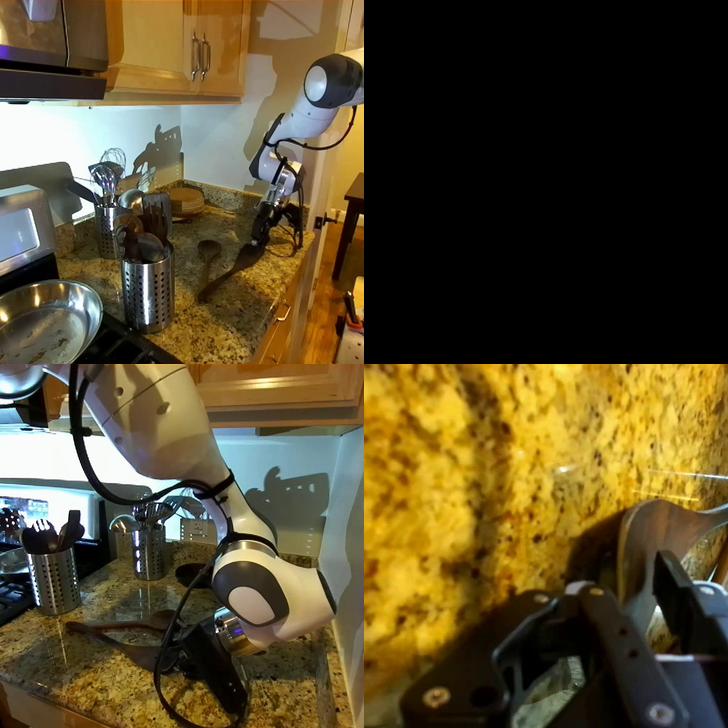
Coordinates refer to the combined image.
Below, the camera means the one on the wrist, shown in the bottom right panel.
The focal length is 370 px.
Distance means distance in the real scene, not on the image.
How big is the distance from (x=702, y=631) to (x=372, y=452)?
9.7 cm

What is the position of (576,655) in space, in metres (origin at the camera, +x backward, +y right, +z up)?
(-0.126, 0.011, -0.038)

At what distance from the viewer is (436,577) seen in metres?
0.107

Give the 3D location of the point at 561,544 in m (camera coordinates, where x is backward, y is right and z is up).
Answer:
(-0.147, 0.006, 0.000)

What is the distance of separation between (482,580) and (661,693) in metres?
0.067

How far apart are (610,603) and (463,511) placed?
0.054 metres

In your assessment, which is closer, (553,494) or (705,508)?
(553,494)

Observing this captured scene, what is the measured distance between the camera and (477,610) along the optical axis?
0.121 meters

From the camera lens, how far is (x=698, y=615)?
0.109m

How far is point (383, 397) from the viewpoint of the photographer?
0.087 metres

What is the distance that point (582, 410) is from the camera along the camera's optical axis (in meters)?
0.140

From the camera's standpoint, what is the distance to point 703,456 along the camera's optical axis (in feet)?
0.793

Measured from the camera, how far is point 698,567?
282 mm

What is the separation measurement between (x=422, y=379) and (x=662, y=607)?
0.120m

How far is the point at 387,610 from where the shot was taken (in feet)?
0.322

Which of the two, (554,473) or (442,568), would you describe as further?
(554,473)
